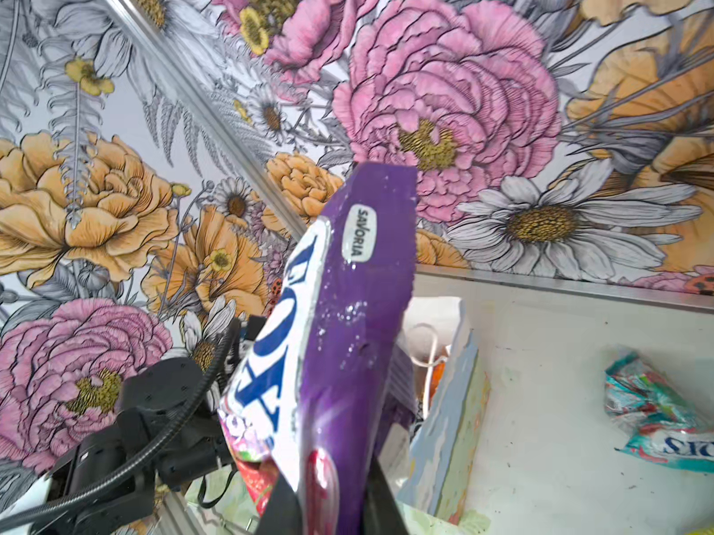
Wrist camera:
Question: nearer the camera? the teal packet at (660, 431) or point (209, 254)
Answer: The teal packet at (660, 431)

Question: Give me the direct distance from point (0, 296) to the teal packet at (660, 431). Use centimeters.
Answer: 97.1 centimeters

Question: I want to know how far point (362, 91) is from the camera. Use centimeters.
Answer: 50.0 centimeters

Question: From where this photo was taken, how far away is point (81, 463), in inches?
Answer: 9.8 inches

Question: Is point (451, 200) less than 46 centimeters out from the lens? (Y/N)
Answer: N

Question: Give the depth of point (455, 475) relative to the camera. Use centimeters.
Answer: 40.9 centimeters

